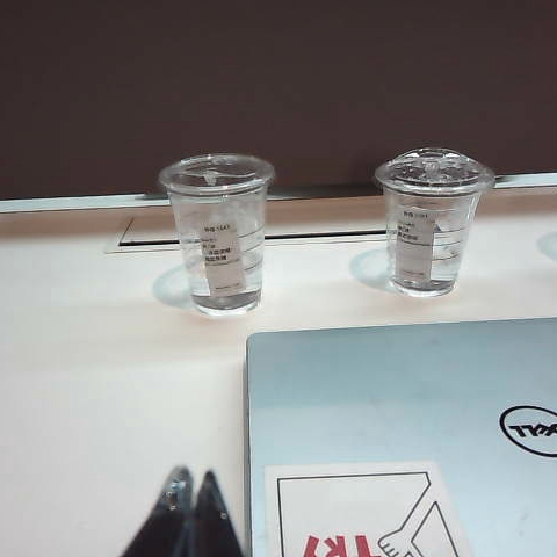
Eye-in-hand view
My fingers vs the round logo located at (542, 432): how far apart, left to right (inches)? 7 inches to the right
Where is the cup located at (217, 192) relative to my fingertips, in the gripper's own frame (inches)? 1 inch to the left, then 2 inches down, then 13 inches forward
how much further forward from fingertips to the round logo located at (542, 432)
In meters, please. 0.16 meters
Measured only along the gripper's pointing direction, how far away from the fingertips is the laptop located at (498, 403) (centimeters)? 18 centimeters
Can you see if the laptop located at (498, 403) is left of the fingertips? no
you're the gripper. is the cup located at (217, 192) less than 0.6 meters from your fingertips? yes
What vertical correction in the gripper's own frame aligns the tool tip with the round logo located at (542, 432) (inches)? 6 inches down
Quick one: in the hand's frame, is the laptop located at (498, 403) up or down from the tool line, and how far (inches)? 6 inches down
